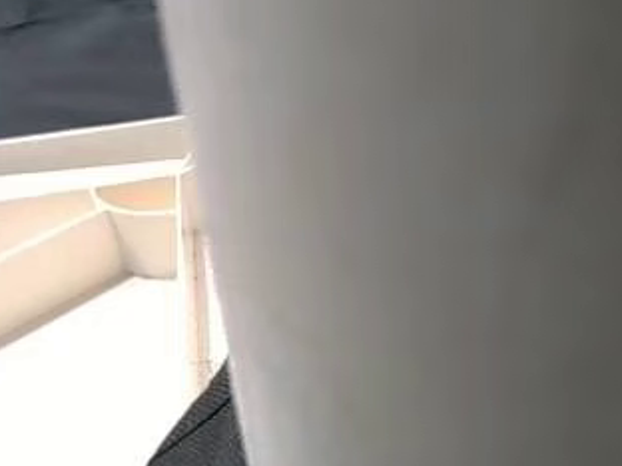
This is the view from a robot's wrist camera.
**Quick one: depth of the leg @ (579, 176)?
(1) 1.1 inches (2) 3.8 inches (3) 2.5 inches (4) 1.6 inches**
4

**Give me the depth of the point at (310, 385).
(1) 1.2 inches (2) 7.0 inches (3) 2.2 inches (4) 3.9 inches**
3

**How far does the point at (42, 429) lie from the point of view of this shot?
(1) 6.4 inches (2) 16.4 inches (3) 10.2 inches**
3

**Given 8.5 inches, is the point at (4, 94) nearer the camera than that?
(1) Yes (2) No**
2

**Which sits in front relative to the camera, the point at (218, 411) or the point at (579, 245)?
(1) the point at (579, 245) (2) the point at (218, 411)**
1

